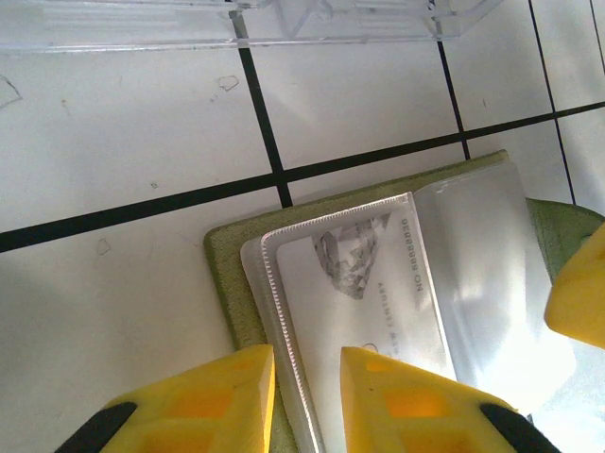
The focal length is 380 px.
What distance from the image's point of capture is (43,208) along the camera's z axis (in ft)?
0.264

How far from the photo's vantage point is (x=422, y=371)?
7.7 centimetres

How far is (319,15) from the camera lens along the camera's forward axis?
0.127 meters

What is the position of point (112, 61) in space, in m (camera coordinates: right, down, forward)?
(-0.046, -0.041, 0.090)

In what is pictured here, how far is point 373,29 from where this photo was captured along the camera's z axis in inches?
5.59

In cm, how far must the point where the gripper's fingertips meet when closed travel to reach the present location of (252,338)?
1.7

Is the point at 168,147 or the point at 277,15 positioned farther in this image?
the point at 277,15

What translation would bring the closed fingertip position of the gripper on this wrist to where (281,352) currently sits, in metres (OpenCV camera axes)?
(-0.007, 0.000, 0.008)

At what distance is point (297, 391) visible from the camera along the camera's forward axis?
10.2 centimetres

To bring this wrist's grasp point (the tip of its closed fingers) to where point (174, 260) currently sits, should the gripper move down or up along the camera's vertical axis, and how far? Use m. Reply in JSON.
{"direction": "up", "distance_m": 0.026}

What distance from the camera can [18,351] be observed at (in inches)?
2.99

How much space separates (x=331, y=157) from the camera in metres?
0.125

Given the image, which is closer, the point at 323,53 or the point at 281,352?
the point at 281,352

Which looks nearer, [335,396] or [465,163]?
[335,396]

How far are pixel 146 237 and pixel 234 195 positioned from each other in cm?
2.6

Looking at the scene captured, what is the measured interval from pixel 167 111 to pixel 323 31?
6.5 centimetres

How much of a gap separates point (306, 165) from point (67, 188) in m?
0.066

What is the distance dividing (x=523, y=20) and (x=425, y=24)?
3.68 inches

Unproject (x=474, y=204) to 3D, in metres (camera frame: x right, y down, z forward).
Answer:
(0.068, -0.010, 0.146)

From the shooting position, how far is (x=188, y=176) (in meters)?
0.098

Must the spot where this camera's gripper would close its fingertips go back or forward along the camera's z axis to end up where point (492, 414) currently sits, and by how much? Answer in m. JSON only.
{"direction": "back", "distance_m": 0.033}

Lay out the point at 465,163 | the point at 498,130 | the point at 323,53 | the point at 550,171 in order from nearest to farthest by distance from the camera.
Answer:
1. the point at 323,53
2. the point at 465,163
3. the point at 498,130
4. the point at 550,171

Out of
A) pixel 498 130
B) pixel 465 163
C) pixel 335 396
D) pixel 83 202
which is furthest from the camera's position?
pixel 498 130

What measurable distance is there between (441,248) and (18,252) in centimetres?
12.4

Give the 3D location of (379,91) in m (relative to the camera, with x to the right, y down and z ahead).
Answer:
(0.030, -0.052, 0.141)

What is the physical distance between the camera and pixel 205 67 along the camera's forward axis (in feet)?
0.339
